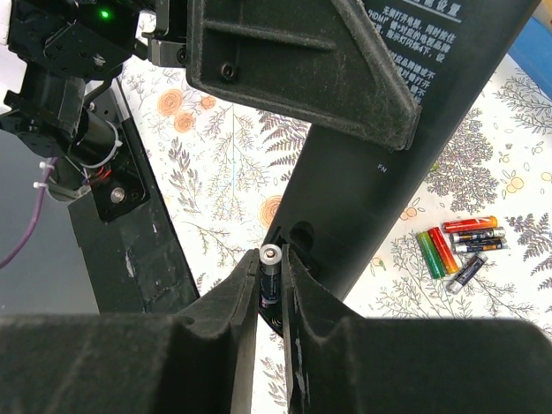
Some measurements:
I need to know: is the point at [386, 86] nearer the camera than the point at [260, 46] is?
yes

Depth estimate for the point at [40, 170], please. Measure in centimetres. Use a full sentence.
From the look of it, the point at [40, 170] is 48.2 cm from the camera.

distance camera the point at [383, 24]
Measure in centimetres. Use a full sentence.
From where the picture was taken, the point at [383, 24] is about 9.9 cm away.

Work out which of the point at [59, 293] and the point at [117, 11] is closer to the camera. Use a full sentence.
Of the two, the point at [59, 293] and the point at [117, 11], the one nearest the camera is the point at [117, 11].

Estimate the true distance between the point at [383, 24] and the point at [40, 170]. Measure in centimetres. Use a full sentence.
The real-world distance between the point at [383, 24] and the point at [40, 170] is approximately 52.8 cm.

